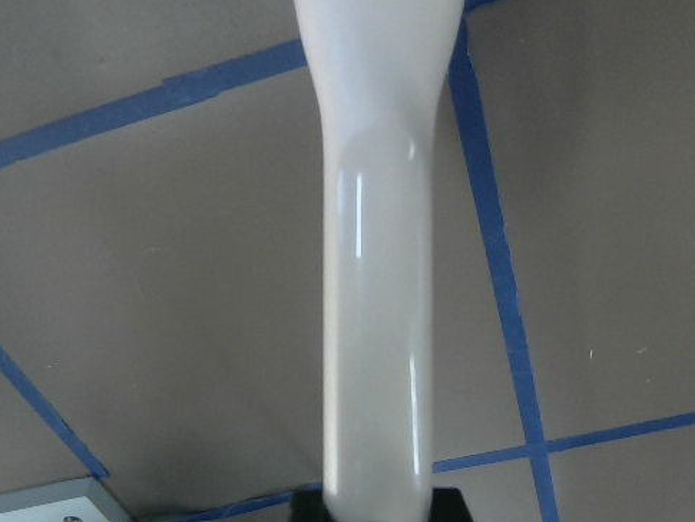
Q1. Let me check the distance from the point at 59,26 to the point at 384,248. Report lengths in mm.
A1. 156

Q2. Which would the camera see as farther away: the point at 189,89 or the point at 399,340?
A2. point at 189,89

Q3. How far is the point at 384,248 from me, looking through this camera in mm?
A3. 137

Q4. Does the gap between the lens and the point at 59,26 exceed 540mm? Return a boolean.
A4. false

